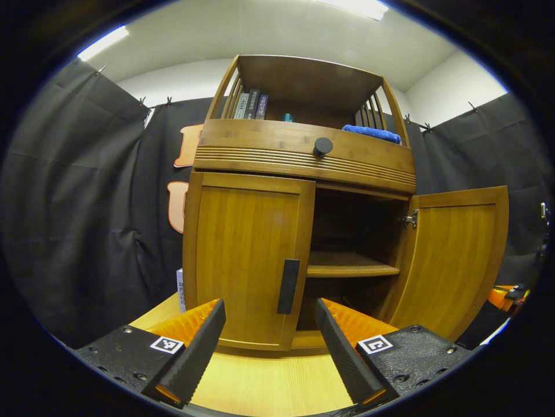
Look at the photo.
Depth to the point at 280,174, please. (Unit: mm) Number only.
387
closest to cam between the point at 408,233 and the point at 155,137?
point at 408,233
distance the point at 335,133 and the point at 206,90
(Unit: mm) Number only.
1129
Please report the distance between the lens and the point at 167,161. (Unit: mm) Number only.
915
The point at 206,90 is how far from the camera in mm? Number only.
974
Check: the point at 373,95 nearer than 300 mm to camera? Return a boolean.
False
